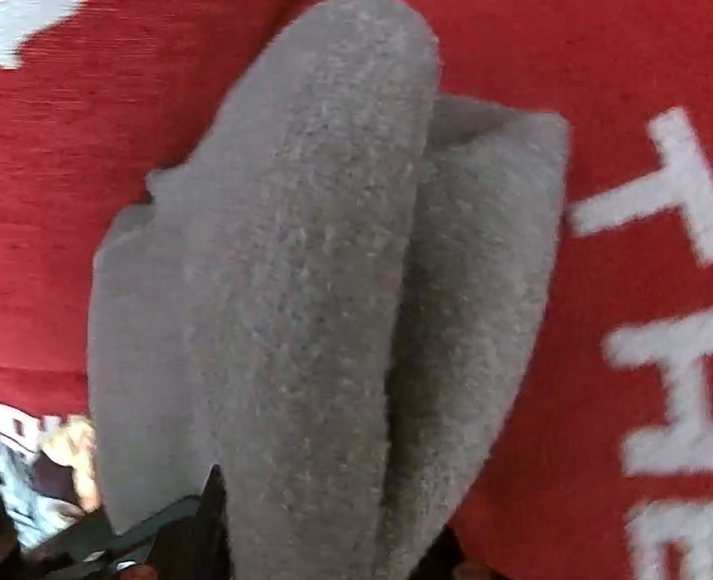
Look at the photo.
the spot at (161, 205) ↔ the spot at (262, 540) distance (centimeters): 13.5
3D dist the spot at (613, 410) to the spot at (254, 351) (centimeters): 8.4
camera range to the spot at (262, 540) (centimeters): 8.0
